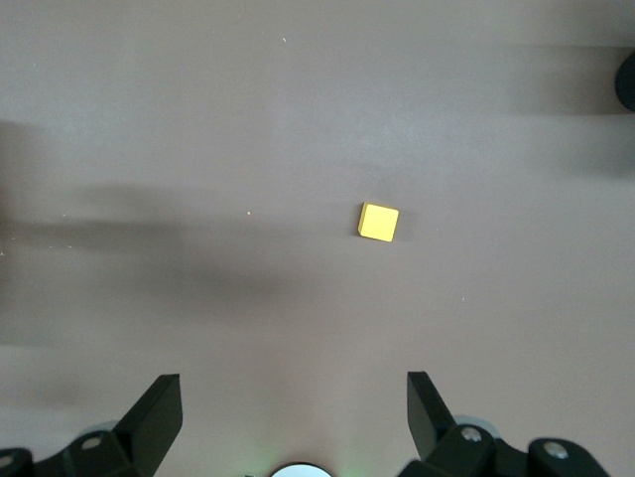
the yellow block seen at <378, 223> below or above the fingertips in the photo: above
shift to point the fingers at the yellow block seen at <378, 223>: 10.4 cm to the right / 3.6 cm up
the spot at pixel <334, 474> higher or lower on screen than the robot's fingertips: lower
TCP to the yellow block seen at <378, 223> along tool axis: 43.1 cm
